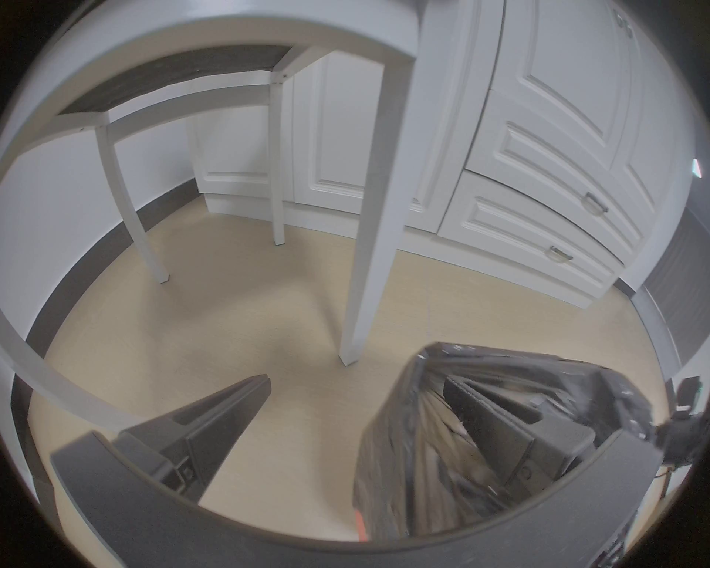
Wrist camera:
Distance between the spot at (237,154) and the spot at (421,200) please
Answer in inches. 20.5 in
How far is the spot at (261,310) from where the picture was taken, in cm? 35.3 cm
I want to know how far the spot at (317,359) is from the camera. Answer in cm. 30.2 cm
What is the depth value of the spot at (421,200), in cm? 42.7 cm
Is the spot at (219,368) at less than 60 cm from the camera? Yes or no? yes
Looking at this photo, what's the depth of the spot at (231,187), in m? 0.497 m
